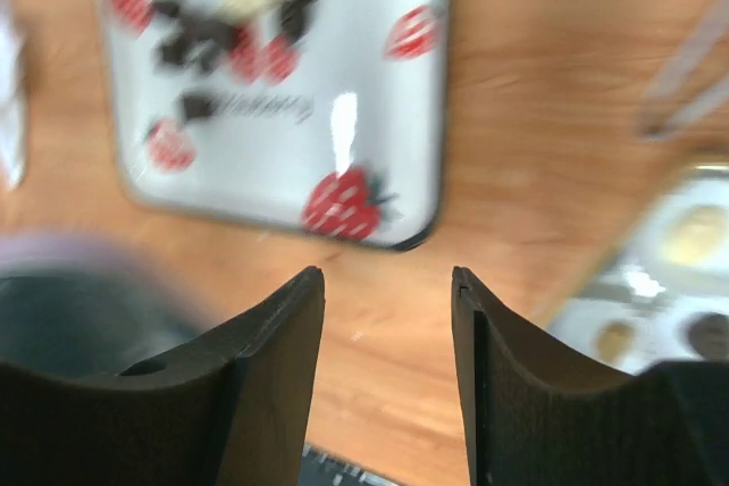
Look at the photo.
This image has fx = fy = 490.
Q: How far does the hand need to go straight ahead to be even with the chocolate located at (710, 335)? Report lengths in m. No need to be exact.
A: about 0.05 m
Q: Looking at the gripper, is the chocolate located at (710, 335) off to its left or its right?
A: right
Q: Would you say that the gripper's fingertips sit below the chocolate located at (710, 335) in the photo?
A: no
